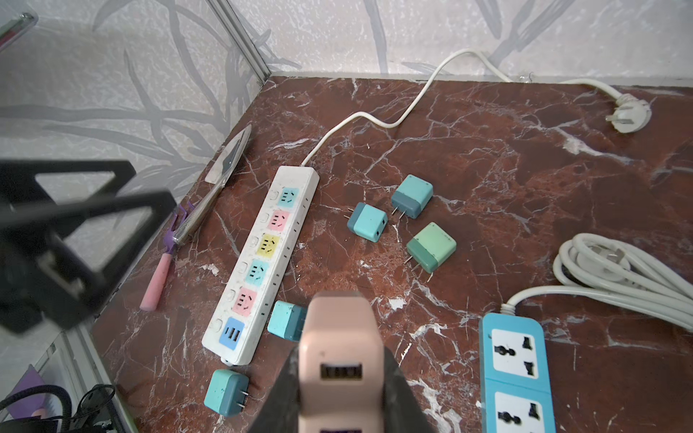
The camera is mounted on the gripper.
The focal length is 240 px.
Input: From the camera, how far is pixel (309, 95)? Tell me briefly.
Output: The depth is 57.7 cm.
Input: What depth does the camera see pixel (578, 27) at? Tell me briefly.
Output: Its depth is about 33.0 cm.
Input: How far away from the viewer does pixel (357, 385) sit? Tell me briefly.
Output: I'd say 7.3 cm.
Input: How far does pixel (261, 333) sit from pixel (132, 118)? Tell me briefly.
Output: It comes to 53.1 cm.
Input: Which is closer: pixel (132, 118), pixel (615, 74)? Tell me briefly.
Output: Going with pixel (615, 74).
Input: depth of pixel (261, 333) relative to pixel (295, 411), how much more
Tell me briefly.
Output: Roughly 29.2 cm farther from the camera.
